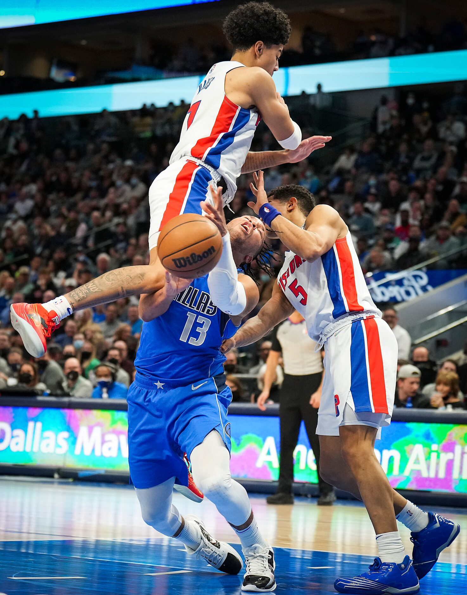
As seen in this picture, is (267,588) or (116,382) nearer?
(267,588)

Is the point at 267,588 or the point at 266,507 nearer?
the point at 267,588

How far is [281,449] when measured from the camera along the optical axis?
29.2 feet

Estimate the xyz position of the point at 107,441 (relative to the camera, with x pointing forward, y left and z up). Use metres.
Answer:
(10.30, 1.67, -1.91)

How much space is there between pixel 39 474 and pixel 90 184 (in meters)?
11.9

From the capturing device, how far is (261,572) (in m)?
4.18

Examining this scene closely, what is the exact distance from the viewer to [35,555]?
4848 mm

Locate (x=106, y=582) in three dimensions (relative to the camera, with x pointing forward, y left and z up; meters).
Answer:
(4.11, 0.67, -1.51)

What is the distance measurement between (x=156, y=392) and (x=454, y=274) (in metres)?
9.67

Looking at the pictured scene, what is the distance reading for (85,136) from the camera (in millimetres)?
22875

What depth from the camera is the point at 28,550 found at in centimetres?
502

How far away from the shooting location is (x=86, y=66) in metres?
26.6

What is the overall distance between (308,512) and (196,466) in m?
4.43

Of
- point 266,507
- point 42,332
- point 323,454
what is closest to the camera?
point 42,332

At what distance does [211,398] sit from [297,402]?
456cm

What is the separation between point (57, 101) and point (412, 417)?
18289mm

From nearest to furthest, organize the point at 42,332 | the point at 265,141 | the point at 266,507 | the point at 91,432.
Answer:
the point at 42,332 < the point at 266,507 < the point at 91,432 < the point at 265,141

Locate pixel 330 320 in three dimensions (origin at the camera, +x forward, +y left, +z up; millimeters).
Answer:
(4656, -583, -138)

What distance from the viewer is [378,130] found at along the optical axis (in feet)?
60.0

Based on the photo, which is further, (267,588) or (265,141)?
(265,141)

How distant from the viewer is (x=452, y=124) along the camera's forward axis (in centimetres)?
1703

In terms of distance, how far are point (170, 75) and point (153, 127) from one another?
1.90 m

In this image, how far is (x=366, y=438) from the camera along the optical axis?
4.38 meters
